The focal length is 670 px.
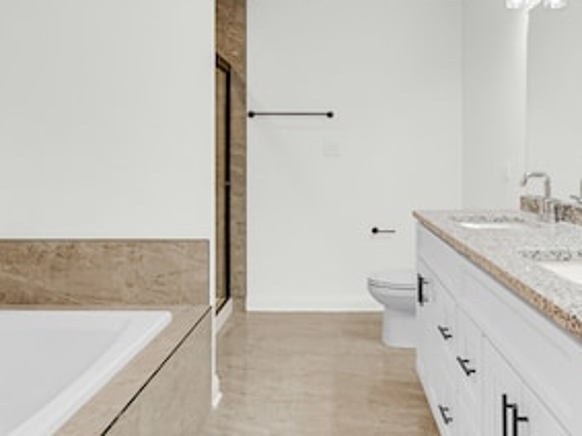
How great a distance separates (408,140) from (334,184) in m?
0.60

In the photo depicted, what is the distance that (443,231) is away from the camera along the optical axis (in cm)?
237

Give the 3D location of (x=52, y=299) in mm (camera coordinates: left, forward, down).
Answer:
(1021, 3010, 345)

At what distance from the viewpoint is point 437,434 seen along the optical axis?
2.68 m

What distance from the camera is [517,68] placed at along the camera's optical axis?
10.5 ft

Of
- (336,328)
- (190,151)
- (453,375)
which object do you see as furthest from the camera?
(336,328)

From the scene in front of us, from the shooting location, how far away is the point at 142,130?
2952mm

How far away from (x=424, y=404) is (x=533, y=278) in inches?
69.6

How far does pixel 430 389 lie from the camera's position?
277 centimetres

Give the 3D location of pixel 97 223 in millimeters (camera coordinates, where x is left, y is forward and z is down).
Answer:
(835, 3008, 17)

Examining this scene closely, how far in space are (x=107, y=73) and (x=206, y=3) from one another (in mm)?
523

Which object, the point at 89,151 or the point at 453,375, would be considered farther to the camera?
the point at 89,151

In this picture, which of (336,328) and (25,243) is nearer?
(25,243)

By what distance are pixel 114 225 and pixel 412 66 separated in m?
2.52

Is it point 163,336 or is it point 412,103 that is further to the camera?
point 412,103

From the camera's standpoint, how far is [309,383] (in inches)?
130

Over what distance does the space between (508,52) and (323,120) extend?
159 cm

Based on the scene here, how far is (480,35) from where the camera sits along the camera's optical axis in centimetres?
401

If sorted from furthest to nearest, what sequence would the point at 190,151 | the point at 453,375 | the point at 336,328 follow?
the point at 336,328 → the point at 190,151 → the point at 453,375

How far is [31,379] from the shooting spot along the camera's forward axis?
262 centimetres

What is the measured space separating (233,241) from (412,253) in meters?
1.27

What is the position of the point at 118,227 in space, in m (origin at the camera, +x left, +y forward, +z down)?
(0.74, 3.00, 0.03)

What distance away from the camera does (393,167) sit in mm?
4664
